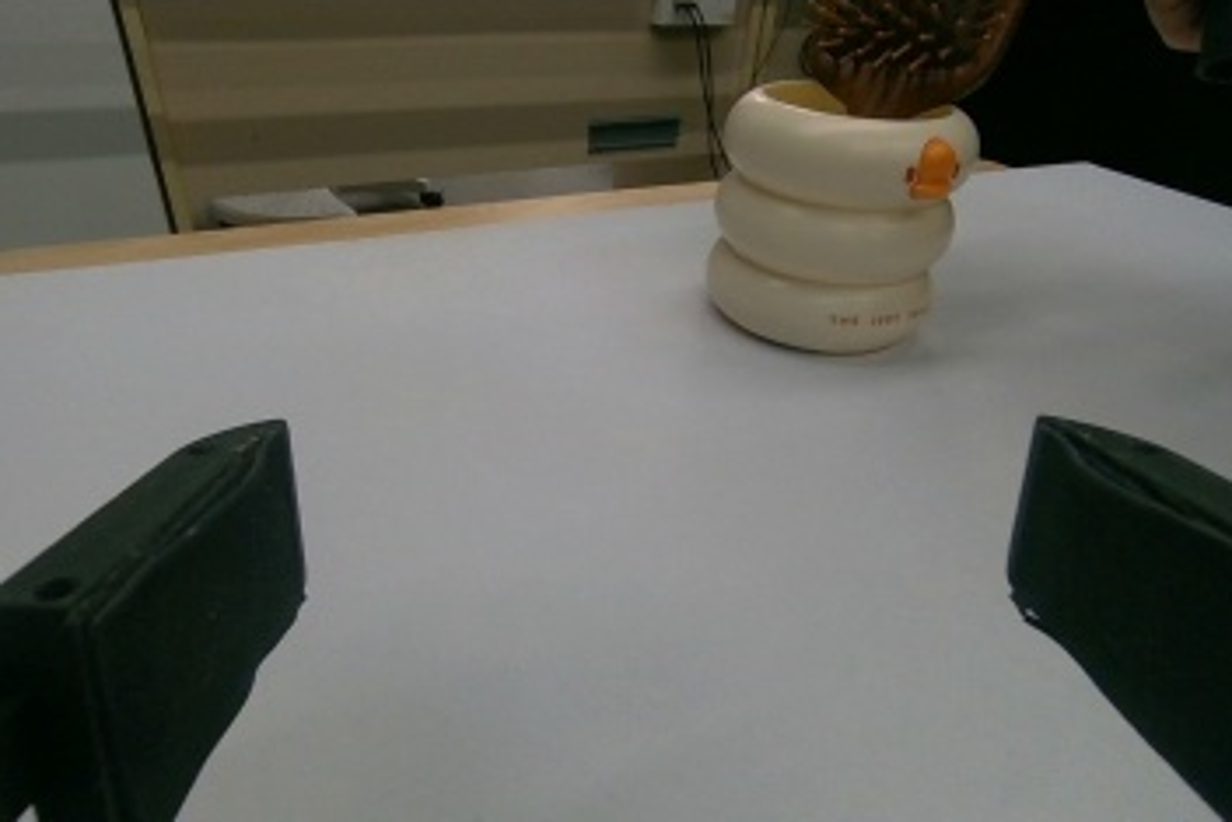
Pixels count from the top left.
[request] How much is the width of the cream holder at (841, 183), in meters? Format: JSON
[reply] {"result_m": 0.096}
